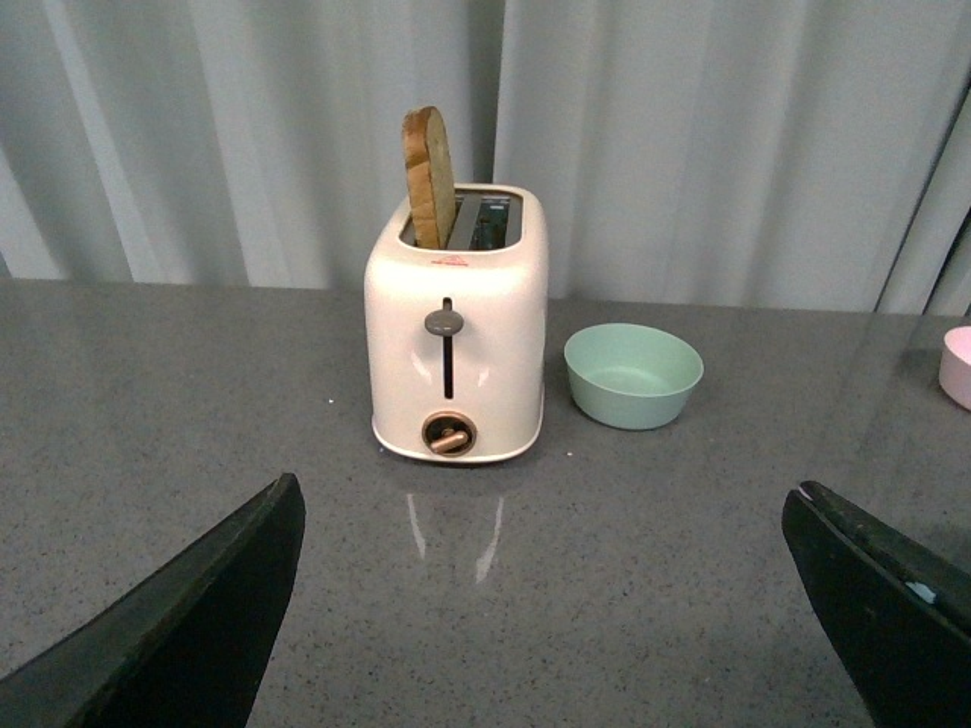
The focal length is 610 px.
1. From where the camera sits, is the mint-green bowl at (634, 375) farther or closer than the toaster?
farther
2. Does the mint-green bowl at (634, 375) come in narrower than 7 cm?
no
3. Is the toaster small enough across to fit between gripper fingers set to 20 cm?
yes
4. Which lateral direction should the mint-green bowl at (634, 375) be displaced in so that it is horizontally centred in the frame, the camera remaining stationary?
left
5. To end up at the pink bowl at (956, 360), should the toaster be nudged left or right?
right
